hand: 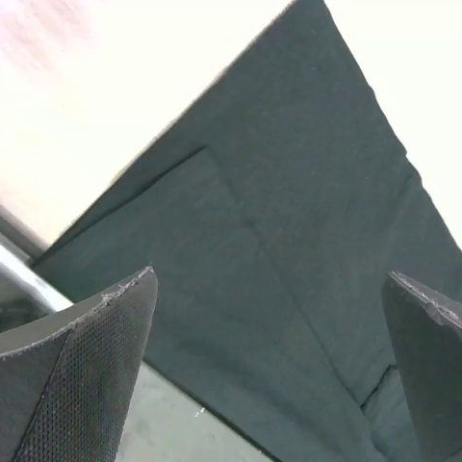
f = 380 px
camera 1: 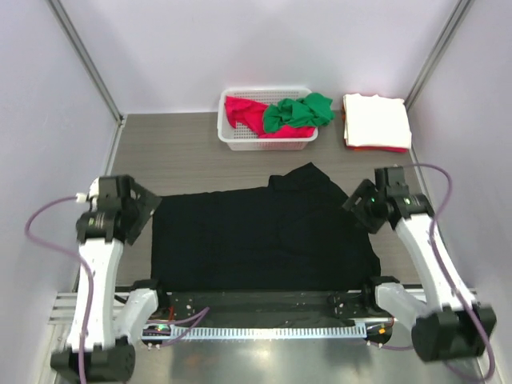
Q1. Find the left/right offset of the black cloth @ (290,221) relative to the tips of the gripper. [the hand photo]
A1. 1.4 cm to the right

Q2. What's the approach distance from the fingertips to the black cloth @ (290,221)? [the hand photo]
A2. 16.4 cm

